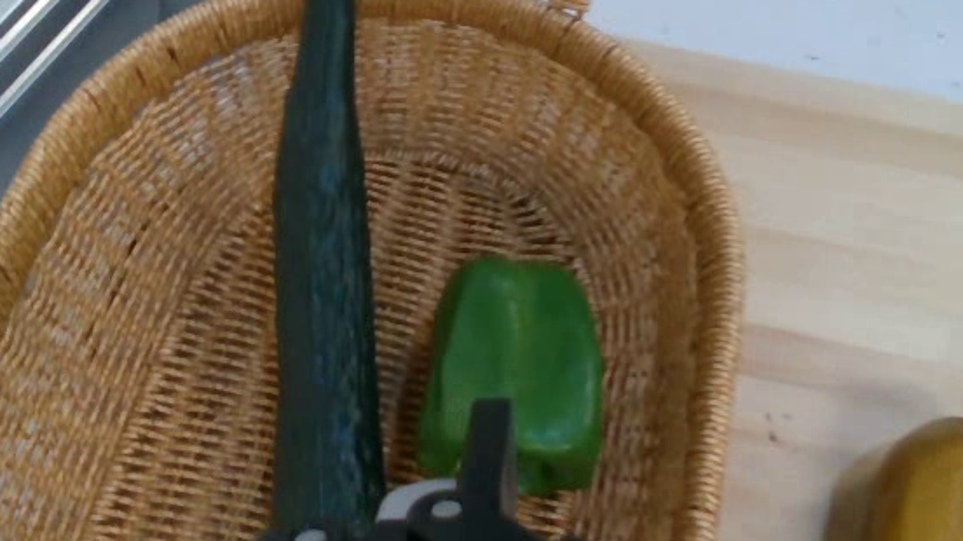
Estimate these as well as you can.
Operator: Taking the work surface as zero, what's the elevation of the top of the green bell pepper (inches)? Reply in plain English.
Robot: Its top is 2.9 in up.
